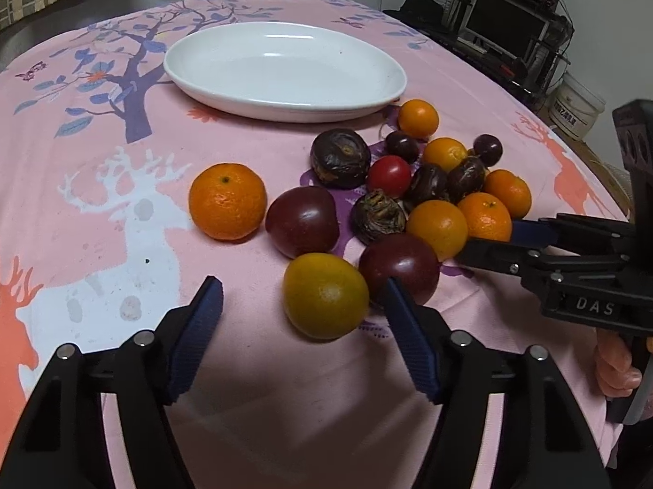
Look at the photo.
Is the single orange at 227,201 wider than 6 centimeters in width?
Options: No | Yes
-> No
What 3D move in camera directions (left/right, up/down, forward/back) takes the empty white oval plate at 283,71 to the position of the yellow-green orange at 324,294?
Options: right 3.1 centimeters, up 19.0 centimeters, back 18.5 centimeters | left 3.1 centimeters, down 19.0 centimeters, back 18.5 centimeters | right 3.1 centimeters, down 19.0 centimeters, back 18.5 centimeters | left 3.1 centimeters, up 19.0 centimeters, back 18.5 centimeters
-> right 3.1 centimeters, down 19.0 centimeters, back 18.5 centimeters
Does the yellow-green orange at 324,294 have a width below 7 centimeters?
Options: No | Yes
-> Yes
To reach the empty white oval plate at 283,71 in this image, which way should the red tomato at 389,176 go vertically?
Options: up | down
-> up
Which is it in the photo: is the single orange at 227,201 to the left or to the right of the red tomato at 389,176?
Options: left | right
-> left
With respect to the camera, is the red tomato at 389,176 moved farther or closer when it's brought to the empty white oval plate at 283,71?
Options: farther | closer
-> farther
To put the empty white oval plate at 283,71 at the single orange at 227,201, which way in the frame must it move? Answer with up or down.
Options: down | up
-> down
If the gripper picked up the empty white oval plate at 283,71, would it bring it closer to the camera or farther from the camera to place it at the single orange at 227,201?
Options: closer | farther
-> closer
